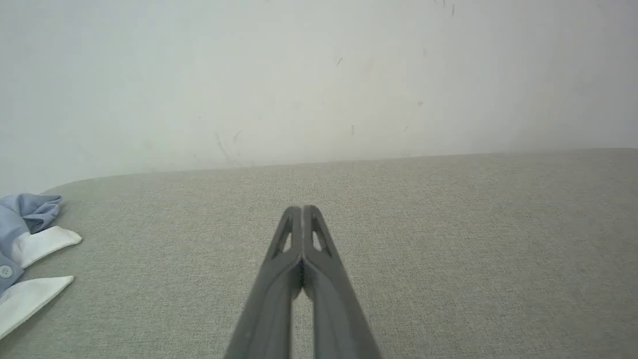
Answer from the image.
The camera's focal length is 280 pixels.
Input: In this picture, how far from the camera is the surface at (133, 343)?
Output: Roughly 8.3 inches from the viewpoint.
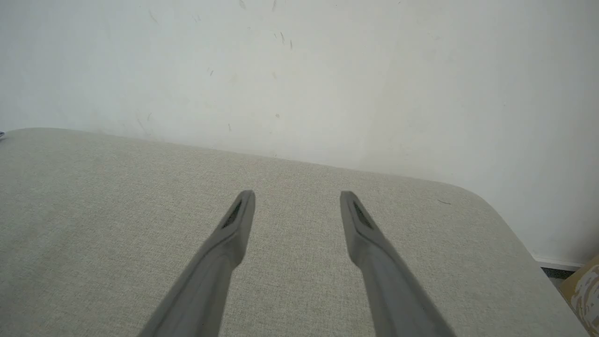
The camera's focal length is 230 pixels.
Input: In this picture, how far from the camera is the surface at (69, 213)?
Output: Roughly 11.0 inches from the viewpoint.
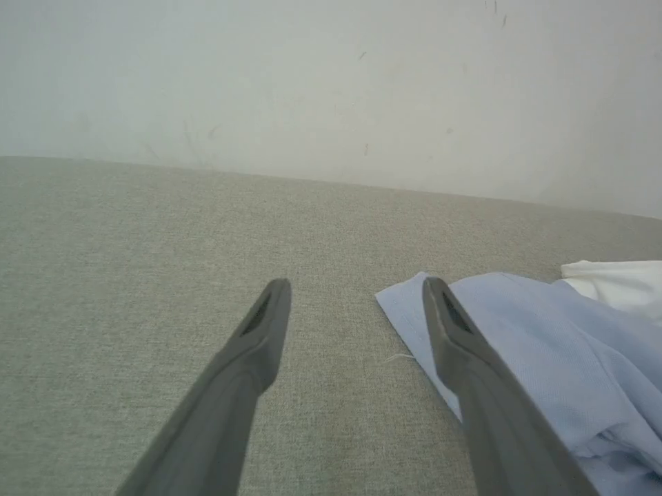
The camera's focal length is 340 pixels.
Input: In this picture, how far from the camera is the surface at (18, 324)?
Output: Roughly 8.4 inches from the viewpoint.
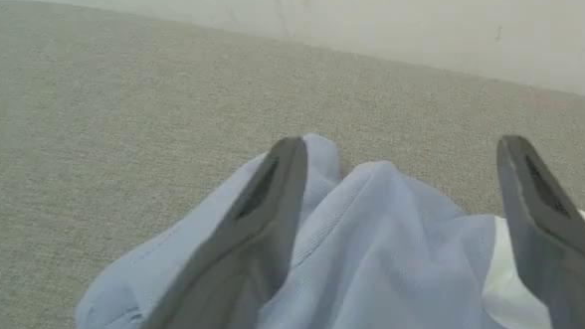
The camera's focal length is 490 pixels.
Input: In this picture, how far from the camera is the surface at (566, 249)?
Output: Roughly 2.8 inches from the viewpoint.
